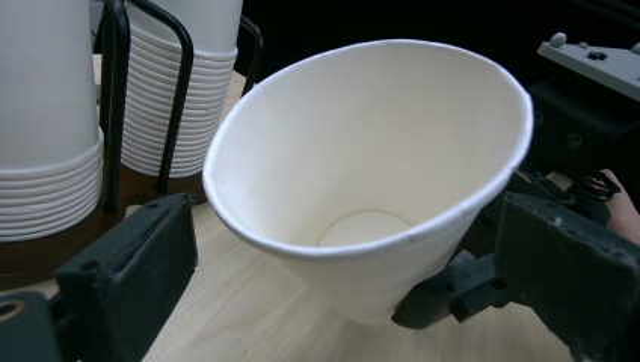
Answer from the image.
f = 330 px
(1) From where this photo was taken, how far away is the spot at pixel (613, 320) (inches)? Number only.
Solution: 2.4
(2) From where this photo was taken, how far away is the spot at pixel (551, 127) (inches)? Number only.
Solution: 5.7
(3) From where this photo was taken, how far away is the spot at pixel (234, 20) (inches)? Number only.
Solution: 8.3
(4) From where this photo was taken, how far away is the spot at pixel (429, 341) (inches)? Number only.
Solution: 9.2
